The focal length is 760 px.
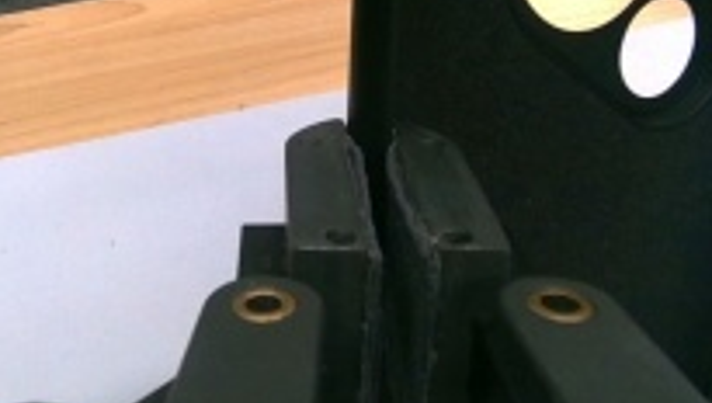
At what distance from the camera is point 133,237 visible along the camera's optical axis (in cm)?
22.4

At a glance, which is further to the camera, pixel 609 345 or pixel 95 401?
pixel 95 401

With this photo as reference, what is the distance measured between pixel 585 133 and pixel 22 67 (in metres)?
0.232

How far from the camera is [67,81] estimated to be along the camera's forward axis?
11.13 inches

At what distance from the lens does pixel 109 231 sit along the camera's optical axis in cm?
22.5

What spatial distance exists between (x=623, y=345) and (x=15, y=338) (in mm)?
180

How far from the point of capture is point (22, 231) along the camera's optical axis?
0.222 metres

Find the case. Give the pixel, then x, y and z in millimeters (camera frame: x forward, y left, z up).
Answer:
(592,74), at (129, -39, 22)

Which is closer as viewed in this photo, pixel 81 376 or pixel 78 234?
pixel 81 376

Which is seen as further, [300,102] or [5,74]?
[5,74]

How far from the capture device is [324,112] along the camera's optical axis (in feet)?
0.841

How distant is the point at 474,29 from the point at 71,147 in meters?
0.165

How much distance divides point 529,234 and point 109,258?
13.0cm

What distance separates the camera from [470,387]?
8.3cm

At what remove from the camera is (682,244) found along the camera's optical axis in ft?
0.514

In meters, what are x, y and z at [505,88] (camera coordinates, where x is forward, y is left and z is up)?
(0.128, -0.025, 0.019)

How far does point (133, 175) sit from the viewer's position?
0.779ft

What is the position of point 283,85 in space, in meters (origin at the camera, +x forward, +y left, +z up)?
(0.287, 0.029, 0.045)
